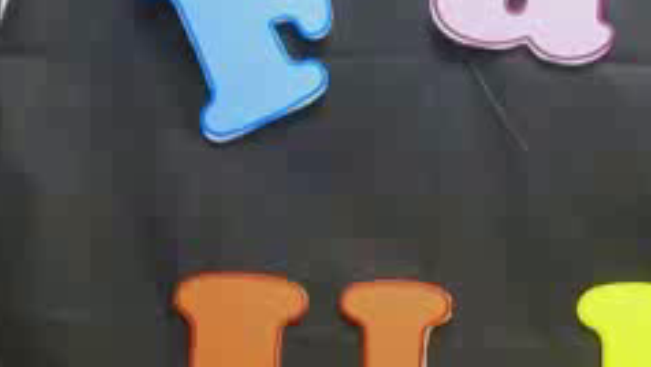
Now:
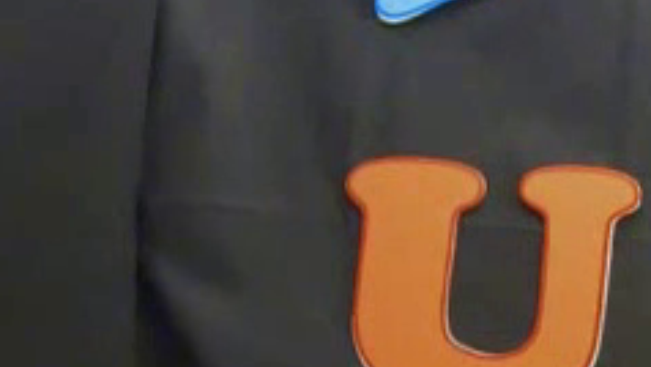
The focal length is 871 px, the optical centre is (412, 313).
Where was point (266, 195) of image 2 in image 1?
[96, 306]
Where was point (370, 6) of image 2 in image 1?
[197, 124]
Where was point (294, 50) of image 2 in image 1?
[122, 164]
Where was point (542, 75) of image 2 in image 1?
[358, 193]
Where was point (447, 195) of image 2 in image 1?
[271, 309]
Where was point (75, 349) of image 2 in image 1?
out of view
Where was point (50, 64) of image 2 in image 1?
out of view
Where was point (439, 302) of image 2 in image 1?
out of view
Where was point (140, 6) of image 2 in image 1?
out of view
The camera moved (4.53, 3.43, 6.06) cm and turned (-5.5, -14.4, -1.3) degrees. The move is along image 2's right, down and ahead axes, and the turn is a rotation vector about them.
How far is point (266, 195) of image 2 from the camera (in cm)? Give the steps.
Same point in image 1: (96, 306)
Lens distortion: too large to triangulate
Depth by eye: about 94.6 cm
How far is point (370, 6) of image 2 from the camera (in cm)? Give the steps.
Same point in image 1: (197, 124)
Lens distortion: too large to triangulate
Depth by eye: about 92.3 cm
